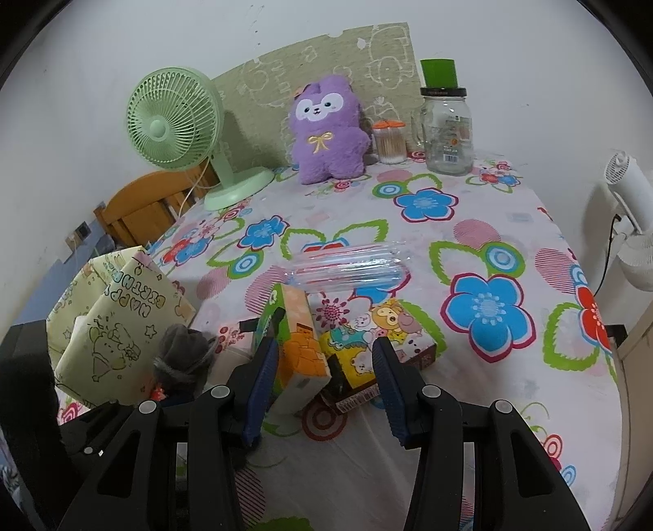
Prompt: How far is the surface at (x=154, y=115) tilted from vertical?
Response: 8°

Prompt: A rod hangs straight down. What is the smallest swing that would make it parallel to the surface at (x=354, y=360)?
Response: 85°

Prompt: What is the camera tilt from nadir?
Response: 51°

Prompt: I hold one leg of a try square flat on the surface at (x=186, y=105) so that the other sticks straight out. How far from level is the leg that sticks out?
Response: 2°

